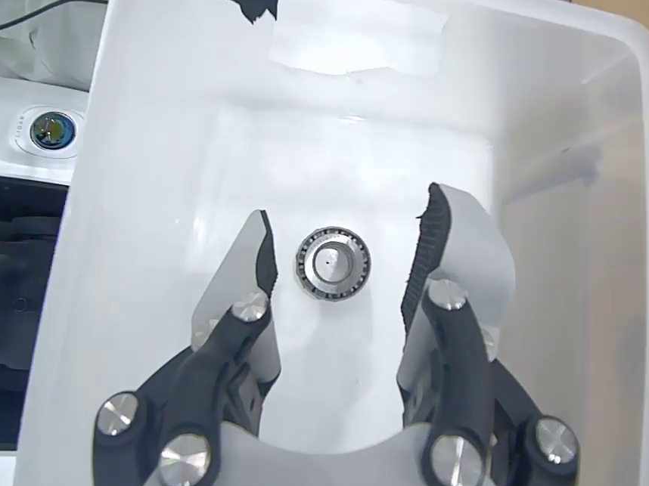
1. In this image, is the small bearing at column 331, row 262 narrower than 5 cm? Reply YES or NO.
YES.
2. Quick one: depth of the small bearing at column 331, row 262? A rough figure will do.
Roughly 8 in.
